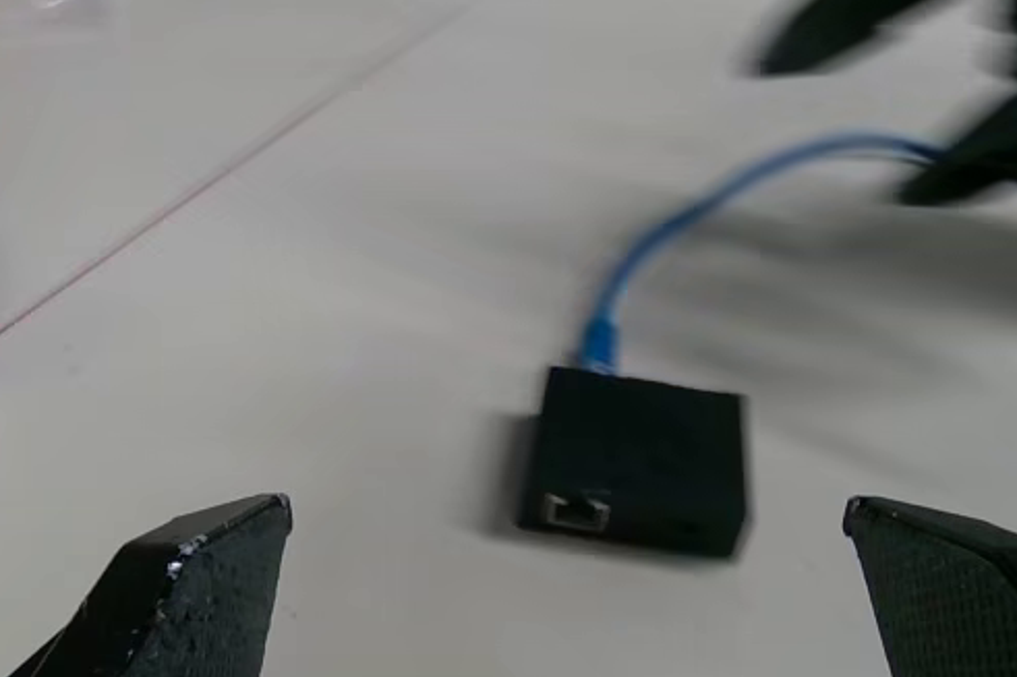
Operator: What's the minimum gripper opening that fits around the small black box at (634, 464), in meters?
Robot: It's about 0.050 meters across.
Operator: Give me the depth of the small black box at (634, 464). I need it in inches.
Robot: Roughly 7.7 inches from the viewpoint.
